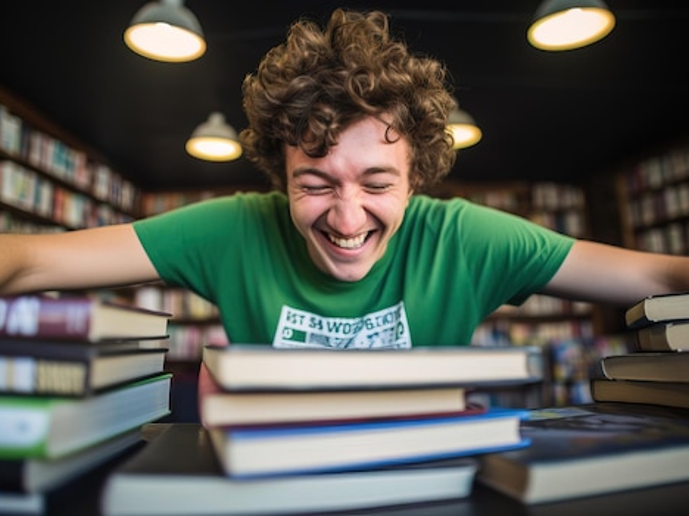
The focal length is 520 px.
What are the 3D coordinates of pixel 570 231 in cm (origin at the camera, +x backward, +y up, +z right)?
(-595, 30, 257)

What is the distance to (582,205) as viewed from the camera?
6.04 m

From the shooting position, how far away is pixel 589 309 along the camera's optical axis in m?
5.76

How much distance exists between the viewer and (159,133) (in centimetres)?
464

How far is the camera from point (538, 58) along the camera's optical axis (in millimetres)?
3598

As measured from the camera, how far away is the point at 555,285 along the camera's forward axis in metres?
0.97

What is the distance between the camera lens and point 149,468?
0.34 meters

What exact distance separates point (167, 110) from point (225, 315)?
367 cm

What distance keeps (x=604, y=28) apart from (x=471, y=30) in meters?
1.19

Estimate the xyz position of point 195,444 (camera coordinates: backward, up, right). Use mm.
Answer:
(-458, -165, -132)

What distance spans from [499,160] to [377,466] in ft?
18.3

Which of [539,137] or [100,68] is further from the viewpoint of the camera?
[539,137]

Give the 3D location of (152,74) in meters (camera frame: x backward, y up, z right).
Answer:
(-3.63, 1.29, -1.35)

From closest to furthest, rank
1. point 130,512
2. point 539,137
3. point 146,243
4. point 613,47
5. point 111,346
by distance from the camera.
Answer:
point 130,512, point 111,346, point 146,243, point 613,47, point 539,137

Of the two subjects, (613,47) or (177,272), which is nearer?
(177,272)

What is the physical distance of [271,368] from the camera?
0.33m

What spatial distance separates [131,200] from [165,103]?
6.20 feet

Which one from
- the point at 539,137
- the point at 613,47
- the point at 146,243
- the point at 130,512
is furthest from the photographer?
the point at 539,137

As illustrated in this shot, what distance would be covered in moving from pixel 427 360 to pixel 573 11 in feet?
7.16

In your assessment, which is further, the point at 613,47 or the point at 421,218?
the point at 613,47

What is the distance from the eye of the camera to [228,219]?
40.2 inches

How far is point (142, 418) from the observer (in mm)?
481

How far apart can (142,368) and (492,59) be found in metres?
3.69
